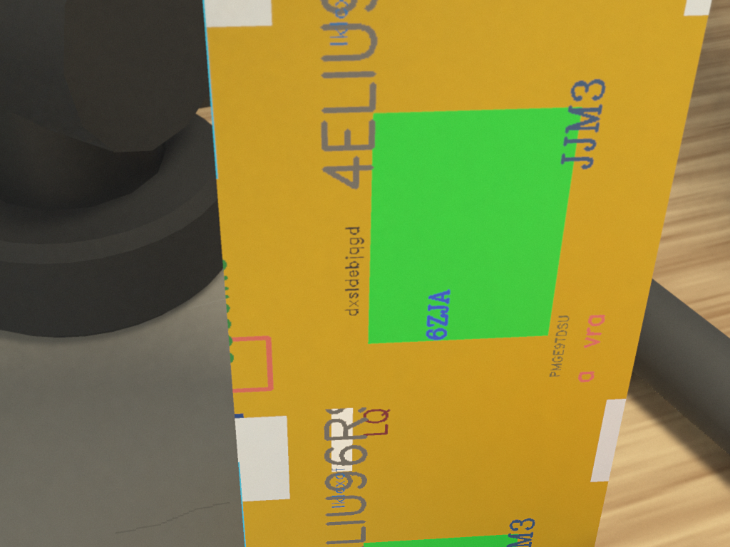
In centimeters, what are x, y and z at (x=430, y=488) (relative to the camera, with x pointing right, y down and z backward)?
(1.2, 4.0, -21.4)

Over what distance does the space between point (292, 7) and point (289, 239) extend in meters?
0.038

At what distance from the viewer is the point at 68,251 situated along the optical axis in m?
0.323

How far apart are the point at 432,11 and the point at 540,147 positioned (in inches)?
1.11

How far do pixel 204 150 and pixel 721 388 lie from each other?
0.173 m

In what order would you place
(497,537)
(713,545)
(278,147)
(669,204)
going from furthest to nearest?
(669,204) → (713,545) → (497,537) → (278,147)

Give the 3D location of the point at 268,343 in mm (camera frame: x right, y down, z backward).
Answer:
(-16, 12, -188)

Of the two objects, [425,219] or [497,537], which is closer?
[425,219]

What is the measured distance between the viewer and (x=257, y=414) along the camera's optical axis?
198 millimetres

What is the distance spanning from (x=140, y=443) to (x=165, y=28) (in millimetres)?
114

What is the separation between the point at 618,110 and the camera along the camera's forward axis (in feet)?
0.547

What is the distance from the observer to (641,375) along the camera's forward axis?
1.066 feet

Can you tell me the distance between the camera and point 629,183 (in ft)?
0.574

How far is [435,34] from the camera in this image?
157mm

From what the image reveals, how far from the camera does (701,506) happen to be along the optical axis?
298 mm

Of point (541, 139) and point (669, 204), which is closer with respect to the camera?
point (541, 139)

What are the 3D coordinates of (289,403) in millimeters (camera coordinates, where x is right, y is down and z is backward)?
(-13, 22, -197)

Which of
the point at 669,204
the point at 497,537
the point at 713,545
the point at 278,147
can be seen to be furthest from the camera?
the point at 669,204

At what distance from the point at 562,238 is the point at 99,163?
0.616 ft

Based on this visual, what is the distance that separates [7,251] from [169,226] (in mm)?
46

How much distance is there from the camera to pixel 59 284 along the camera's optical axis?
0.327 m

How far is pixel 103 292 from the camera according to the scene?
1.089ft
